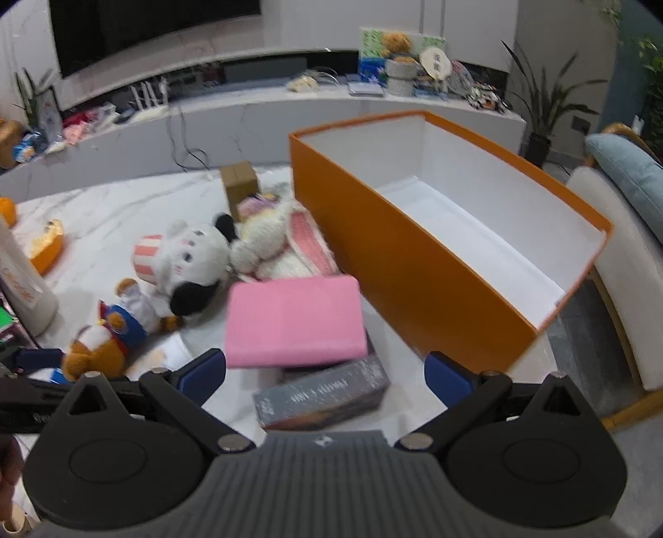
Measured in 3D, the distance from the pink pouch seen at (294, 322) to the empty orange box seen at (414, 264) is 9 centimetres.
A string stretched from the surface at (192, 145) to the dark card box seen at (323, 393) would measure 143 centimetres.
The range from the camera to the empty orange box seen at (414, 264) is 21 centimetres.
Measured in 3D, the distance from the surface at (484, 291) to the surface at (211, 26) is 161 centimetres.
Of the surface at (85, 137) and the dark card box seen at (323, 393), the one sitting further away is the surface at (85, 137).
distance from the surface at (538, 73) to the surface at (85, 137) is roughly 243 centimetres
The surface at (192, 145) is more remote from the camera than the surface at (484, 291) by 110 centimetres.
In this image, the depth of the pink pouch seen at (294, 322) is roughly 22 centimetres.
